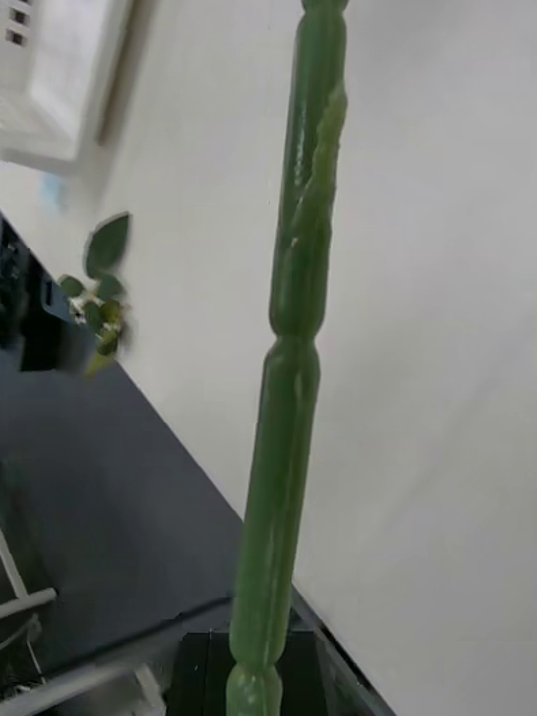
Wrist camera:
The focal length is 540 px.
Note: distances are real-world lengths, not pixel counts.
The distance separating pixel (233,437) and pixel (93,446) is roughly 194.5 centimetres.
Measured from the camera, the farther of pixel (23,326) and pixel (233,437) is pixel (23,326).
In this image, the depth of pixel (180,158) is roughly 51.6 centimetres.
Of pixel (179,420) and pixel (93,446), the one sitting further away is pixel (93,446).
